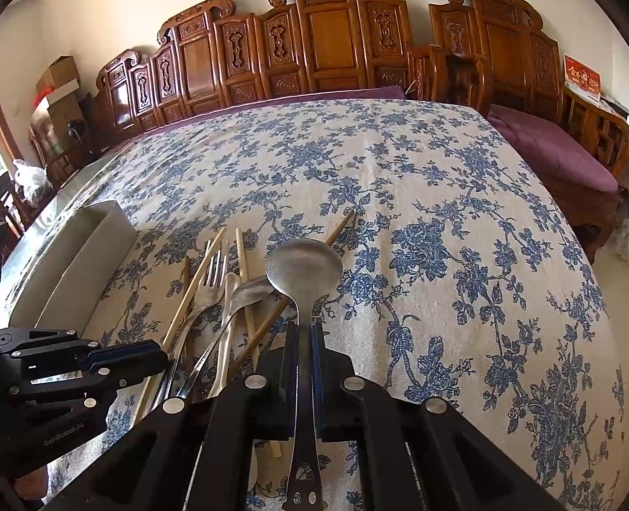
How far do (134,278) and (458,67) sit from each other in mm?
917

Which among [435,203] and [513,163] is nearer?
[435,203]

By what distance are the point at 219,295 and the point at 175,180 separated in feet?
0.860

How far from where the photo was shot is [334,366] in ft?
0.294

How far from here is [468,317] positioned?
15.4 centimetres

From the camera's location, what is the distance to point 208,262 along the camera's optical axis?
0.219 metres

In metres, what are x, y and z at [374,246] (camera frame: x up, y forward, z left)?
(0.007, 0.206, -0.047)

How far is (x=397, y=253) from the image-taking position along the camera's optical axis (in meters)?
0.200

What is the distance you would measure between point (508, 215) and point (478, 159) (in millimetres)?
120

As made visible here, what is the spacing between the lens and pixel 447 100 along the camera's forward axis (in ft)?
1.716

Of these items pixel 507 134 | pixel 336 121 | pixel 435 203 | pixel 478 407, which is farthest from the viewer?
pixel 507 134

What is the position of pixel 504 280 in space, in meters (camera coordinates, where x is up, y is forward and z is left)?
(-0.018, 0.166, -0.149)

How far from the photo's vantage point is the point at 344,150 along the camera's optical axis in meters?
0.330

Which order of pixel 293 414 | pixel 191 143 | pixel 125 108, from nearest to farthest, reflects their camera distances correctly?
pixel 293 414 < pixel 191 143 < pixel 125 108

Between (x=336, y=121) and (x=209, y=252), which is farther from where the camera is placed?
(x=336, y=121)

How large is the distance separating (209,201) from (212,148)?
19.4cm

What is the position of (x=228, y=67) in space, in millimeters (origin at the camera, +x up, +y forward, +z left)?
(958, 1027, 421)

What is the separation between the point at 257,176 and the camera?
0.309m

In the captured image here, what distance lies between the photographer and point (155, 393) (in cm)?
14.2

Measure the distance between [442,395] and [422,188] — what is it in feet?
0.666

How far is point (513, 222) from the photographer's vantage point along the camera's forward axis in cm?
20.5

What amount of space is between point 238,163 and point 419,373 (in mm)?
342

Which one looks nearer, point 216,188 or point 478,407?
point 478,407
